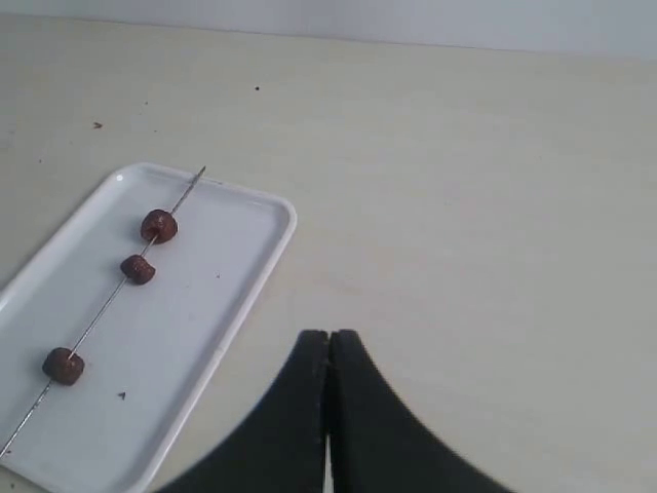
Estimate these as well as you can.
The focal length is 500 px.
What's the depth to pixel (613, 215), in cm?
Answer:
around 42.3 centimeters
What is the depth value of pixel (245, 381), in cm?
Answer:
around 35.3 centimeters
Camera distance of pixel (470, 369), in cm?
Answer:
around 34.7 centimeters
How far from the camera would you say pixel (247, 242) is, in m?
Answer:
around 0.429 meters
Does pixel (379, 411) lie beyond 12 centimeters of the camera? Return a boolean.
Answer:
false
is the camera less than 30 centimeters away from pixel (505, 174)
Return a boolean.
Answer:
false
